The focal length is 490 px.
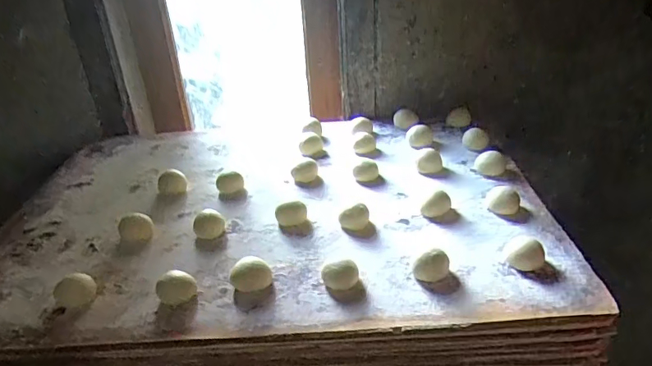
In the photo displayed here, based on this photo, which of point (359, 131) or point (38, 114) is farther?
point (38, 114)

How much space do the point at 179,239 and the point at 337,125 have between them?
34.8 cm

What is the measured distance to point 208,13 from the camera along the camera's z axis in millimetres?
887

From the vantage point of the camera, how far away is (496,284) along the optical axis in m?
0.423

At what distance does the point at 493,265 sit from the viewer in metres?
0.443

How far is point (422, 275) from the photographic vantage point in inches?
16.88

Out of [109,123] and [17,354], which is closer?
[17,354]

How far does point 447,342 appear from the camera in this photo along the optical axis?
1.298ft

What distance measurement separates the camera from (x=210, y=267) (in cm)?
48.3

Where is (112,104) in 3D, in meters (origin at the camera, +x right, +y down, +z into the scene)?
(-0.358, -0.132, 0.821)

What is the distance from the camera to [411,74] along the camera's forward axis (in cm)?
79.8

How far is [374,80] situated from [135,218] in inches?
17.14

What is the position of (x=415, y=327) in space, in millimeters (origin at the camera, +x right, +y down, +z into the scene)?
(72, 116, 390)

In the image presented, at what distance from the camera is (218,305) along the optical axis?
0.432 m

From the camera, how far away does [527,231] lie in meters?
0.484

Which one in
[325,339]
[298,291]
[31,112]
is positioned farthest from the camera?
[31,112]

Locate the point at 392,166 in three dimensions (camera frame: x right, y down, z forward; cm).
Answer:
(8.4, -2.0, 62.3)

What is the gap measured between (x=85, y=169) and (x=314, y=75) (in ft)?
1.257

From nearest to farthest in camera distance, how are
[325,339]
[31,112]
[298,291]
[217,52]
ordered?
1. [325,339]
2. [298,291]
3. [31,112]
4. [217,52]

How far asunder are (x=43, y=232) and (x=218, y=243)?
21.9 centimetres

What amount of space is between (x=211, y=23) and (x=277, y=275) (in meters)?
0.614

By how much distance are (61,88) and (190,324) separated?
0.576m

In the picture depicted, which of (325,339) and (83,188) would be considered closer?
(325,339)
